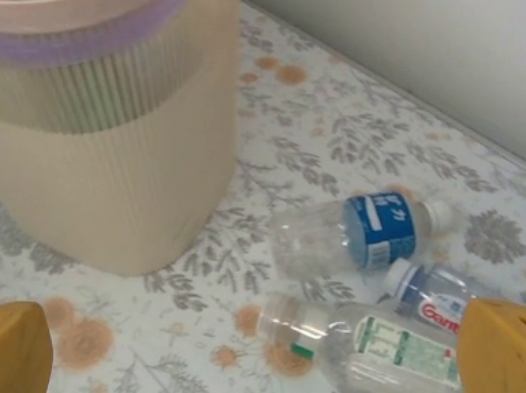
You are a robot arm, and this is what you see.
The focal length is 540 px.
The blue-labelled bottle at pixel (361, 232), compared to the bin at pixel (88, 100), appears on the right side in the image.
With respect to the fingertips, the blue label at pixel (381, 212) shows up on the right side of the frame.
The way the bin at pixel (88, 100) must go, vertically in the frame, to land at the blue label is down.
For the blue-labelled bottle versus the bin at pixel (88, 100) in the camera frame, the vertical direction is down.
